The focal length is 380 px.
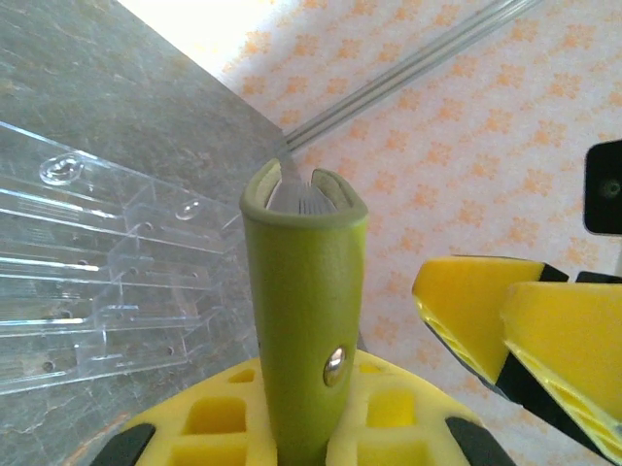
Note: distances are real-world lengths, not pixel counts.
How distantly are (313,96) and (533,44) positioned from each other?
17.18 inches

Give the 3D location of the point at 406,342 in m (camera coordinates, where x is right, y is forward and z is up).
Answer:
(0.192, 0.730, -0.207)

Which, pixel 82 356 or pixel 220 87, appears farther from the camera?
pixel 220 87

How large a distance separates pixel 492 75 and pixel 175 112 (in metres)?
0.614

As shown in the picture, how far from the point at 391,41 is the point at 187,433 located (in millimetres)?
827

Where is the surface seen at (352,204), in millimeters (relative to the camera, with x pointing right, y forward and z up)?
(7, 57, 4)

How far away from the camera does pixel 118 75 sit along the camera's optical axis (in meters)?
0.435

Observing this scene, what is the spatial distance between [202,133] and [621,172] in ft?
1.623

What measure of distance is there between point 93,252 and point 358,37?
62.8 centimetres

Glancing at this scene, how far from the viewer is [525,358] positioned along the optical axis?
10.3 centimetres

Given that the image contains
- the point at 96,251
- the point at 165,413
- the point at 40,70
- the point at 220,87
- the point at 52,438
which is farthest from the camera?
the point at 220,87

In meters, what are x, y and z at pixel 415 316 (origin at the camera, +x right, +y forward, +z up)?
(0.209, 0.732, -0.157)

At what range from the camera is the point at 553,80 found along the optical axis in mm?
699

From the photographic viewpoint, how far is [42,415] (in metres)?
0.221

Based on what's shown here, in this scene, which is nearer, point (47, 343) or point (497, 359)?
point (497, 359)

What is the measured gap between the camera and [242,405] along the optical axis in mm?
70

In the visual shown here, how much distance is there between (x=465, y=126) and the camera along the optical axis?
757 mm

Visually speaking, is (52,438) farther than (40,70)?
No

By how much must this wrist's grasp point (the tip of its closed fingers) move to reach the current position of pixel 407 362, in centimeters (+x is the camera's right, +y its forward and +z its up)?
(19.1, 62.9, -20.9)

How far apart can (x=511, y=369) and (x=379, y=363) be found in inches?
4.22

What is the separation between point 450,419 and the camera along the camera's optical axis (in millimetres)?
65

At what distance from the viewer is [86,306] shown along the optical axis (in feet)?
0.898

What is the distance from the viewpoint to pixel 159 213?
389 millimetres

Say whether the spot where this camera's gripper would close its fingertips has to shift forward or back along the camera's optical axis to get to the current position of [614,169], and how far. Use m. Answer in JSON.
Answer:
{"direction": "forward", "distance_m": 0.065}

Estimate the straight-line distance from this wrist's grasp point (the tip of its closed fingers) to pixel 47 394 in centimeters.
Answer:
21.6

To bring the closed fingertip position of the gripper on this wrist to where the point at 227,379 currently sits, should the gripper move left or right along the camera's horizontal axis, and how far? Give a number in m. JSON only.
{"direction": "left", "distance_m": 0.017}

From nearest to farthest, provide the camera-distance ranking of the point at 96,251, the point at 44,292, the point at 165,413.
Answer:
the point at 165,413
the point at 44,292
the point at 96,251
